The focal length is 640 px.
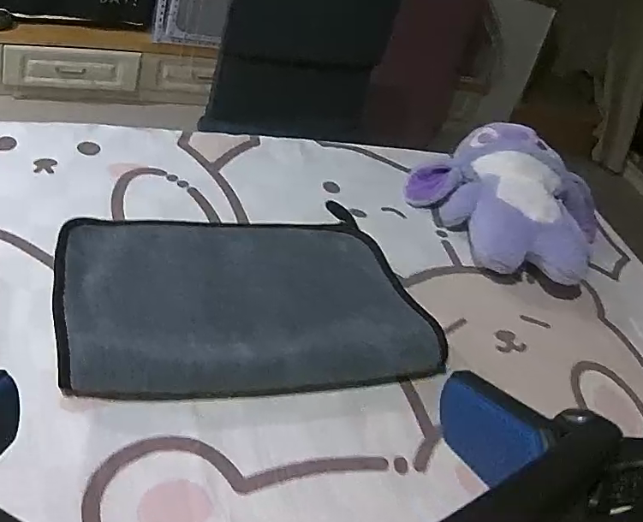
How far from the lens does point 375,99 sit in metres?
2.16

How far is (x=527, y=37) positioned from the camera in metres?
2.48

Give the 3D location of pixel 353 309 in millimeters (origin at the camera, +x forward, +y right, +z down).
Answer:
(529, 26, 40)

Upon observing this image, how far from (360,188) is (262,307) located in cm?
25.0

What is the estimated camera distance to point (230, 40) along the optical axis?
1247mm

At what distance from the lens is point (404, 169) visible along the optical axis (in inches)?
30.23

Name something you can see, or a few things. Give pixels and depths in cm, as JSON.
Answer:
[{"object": "towel", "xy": [246, 303], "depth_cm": 50.4}]

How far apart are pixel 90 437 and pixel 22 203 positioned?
0.830ft

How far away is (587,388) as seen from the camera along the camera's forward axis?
56.2 cm

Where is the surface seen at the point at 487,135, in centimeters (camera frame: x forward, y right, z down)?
(73.0, 19.9, -14.5)

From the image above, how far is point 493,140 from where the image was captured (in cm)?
72.2

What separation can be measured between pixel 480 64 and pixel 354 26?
53.55 inches

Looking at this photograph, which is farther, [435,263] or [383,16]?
[383,16]

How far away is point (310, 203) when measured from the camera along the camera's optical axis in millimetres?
659

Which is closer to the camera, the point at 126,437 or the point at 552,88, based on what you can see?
the point at 126,437

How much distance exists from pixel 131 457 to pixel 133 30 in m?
2.00

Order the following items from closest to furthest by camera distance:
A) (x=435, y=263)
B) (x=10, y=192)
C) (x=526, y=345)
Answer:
1. (x=10, y=192)
2. (x=526, y=345)
3. (x=435, y=263)

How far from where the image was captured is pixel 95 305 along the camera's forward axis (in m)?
0.45
